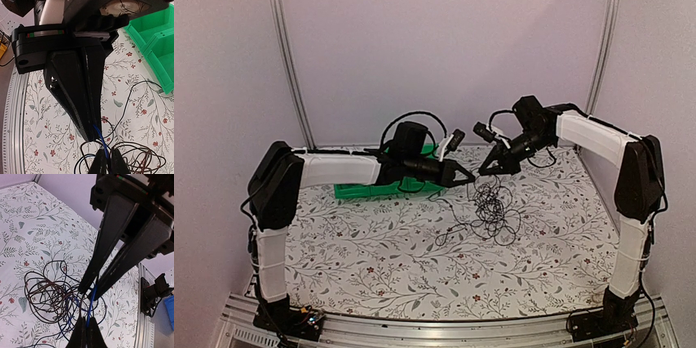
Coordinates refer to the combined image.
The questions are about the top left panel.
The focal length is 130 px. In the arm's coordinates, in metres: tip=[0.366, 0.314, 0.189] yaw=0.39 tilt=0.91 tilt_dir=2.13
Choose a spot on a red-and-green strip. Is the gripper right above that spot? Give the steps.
Red-and-green strip: at (47, 34)
Going straight down, the gripper lands at: (126, 148)
Gap right in the picture ≈ -0.033 m
Gap up in the picture ≈ 0.082 m
Picture right, in the arm's axes = (cos(yaw), sin(yaw)) = (cos(0.39), sin(0.39)) = (0.925, 0.380)
Picture up, in the arm's axes = (-sin(yaw), cos(yaw)) = (-0.380, 0.925)
Move = gap right · picture right + gap up · picture up = -0.033 · (0.925, 0.380) + 0.082 · (-0.380, 0.925) = (-0.062, 0.063) m
Goal = tip + move = (0.366, 0.314) + (-0.062, 0.063) = (0.304, 0.377) m
Distance to move = √((-0.062)² + 0.063²) = 0.088 m
Lined up (within 0.02 m)? 0.088 ≥ 0.02, so no
